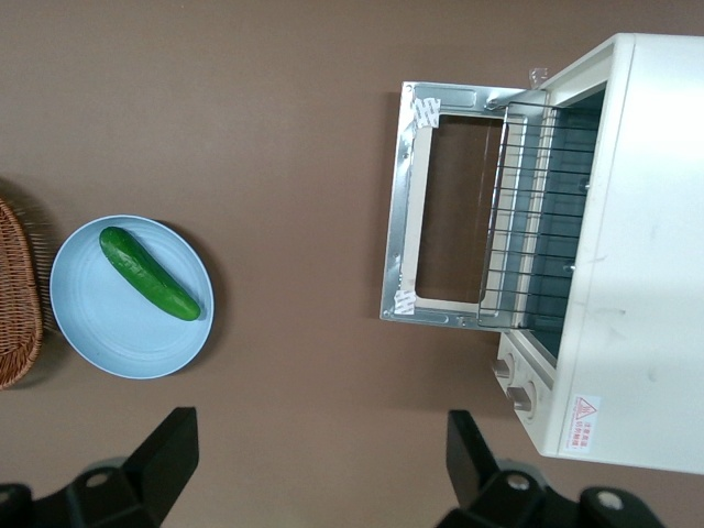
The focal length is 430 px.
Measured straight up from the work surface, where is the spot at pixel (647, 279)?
8.4 inches
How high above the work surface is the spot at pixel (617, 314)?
8.4 inches
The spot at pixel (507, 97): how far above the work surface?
2.1 inches
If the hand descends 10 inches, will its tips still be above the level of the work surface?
yes
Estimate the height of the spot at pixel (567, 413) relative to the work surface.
8.3 inches
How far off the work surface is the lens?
21.9 inches
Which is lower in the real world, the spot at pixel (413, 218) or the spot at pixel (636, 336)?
the spot at pixel (413, 218)
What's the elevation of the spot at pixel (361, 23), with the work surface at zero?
0.0 inches
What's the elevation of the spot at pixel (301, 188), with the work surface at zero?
0.0 inches
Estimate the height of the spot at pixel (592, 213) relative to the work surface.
8.3 inches
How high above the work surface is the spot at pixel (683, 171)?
8.4 inches
